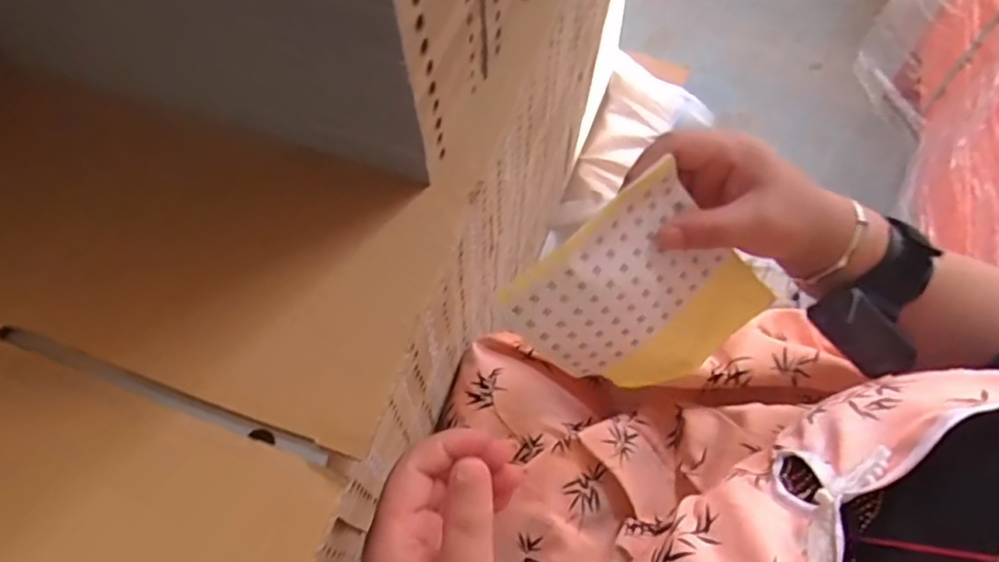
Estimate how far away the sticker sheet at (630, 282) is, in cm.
36.5
